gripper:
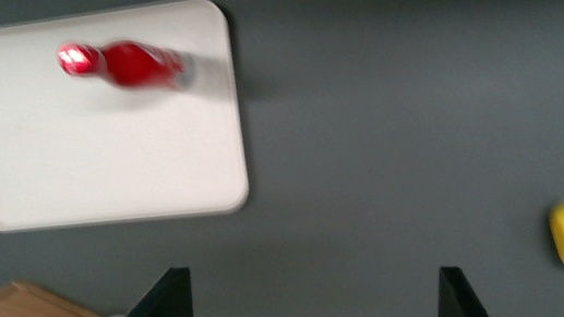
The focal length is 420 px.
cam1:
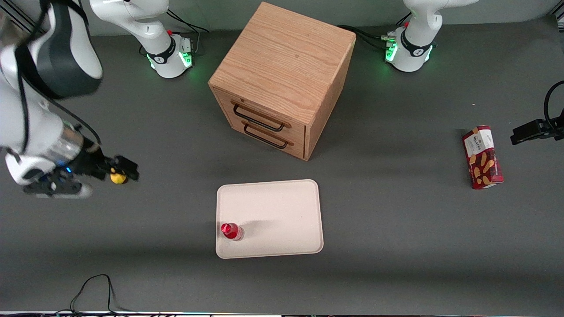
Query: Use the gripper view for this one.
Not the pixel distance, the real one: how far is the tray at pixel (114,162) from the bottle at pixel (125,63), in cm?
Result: 19.2 cm
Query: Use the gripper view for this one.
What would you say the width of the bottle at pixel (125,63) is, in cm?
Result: 4.7 cm
